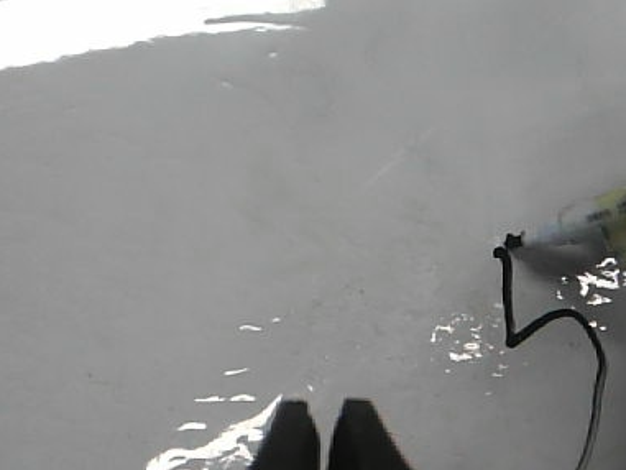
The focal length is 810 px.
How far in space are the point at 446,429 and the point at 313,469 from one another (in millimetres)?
212

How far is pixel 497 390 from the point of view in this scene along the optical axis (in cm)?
30.4

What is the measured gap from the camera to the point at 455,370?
0.981ft

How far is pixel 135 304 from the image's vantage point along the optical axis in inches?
10.19

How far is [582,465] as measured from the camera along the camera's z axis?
313mm

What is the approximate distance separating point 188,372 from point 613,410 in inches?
6.92

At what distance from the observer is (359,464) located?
0.092m

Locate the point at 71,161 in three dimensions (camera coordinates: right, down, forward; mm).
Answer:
(-76, -23, 258)

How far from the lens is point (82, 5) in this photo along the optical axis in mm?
268

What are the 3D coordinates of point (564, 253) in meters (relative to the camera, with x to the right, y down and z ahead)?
(0.103, 0.008, 0.330)

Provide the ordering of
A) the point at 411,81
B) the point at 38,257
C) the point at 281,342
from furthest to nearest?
the point at 411,81 → the point at 281,342 → the point at 38,257

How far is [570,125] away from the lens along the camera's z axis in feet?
1.130

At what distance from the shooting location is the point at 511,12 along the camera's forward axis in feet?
1.123

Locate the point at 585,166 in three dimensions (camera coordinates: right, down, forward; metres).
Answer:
(0.116, -0.029, 0.343)

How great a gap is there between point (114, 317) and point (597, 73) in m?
0.234

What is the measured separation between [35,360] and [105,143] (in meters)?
0.071

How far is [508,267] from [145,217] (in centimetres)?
14.2

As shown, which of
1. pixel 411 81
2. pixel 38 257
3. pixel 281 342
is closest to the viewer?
pixel 38 257

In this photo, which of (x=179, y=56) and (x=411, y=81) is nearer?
(x=179, y=56)

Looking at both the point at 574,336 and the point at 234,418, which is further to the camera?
the point at 574,336

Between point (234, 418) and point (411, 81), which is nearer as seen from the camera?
point (234, 418)

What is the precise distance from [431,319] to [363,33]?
11.2 cm

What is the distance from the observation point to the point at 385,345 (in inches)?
11.42
